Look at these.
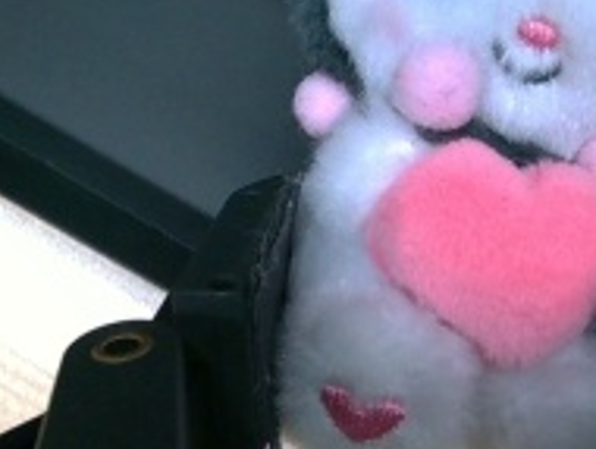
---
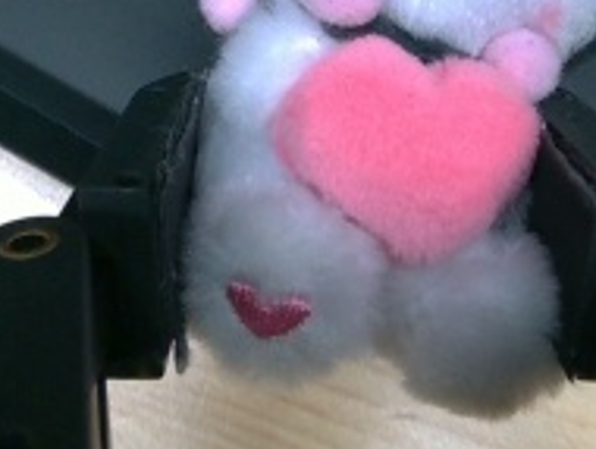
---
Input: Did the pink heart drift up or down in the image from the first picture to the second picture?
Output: up
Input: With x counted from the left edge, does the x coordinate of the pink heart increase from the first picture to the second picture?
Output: no
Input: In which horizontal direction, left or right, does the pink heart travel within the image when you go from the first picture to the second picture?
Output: left
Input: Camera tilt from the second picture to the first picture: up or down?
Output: up
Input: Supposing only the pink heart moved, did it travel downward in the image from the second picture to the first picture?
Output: yes
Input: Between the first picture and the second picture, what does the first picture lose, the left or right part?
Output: right
